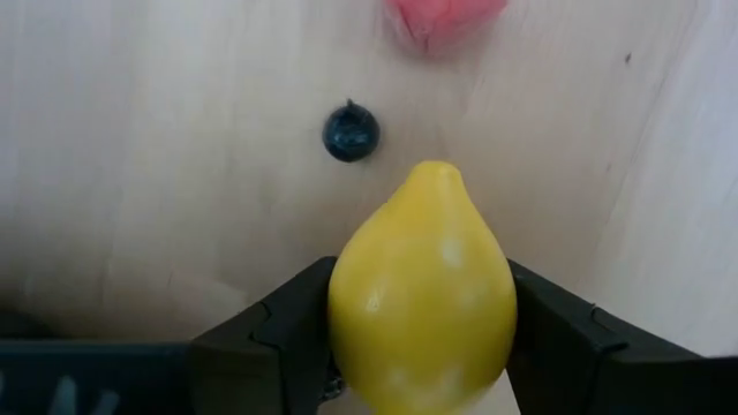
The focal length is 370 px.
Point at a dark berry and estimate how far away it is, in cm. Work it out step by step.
Location: (352, 129)
Edge pixels: (334, 156), (368, 111)
Size in pixels = √((368 − 334)² + (156 − 111)²) = 56 px
True size ≈ 1.5 cm
Depth = focal length × true size ÷ size in pixels = 370 × 1.5 ÷ 56 = 9.9 cm
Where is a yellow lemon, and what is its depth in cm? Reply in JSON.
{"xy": [421, 289], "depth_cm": 7.6}
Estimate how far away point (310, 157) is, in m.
0.107
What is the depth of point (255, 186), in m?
0.109
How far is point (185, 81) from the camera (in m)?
0.105
